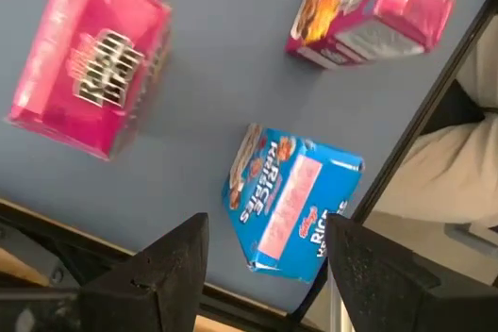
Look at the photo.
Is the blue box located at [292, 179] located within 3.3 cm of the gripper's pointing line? yep
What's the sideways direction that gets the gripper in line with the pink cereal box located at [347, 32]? right
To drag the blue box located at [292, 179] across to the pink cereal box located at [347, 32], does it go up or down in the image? up
